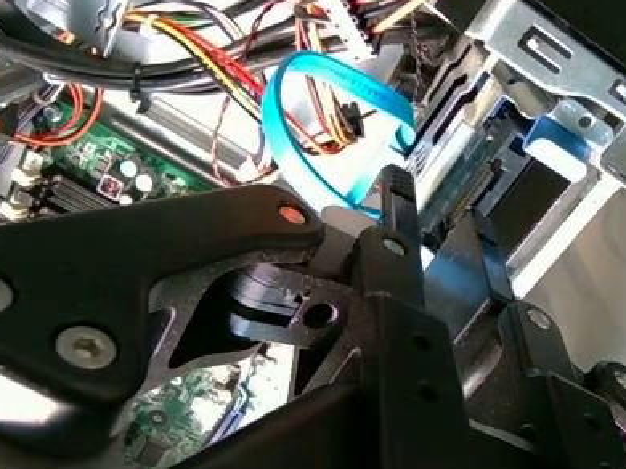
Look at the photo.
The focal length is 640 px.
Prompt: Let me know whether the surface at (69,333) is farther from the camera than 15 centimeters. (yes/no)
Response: no

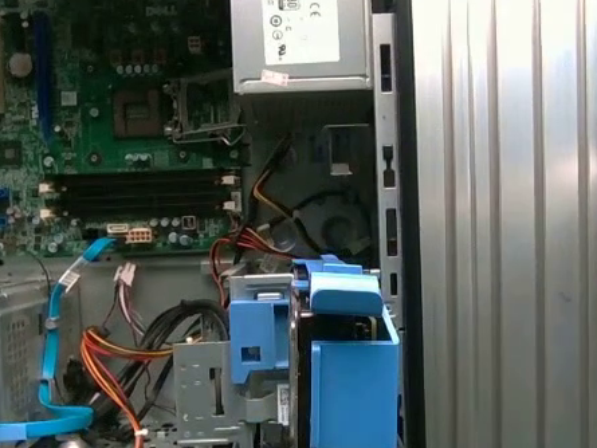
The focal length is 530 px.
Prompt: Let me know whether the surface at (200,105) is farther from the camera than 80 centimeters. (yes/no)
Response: no

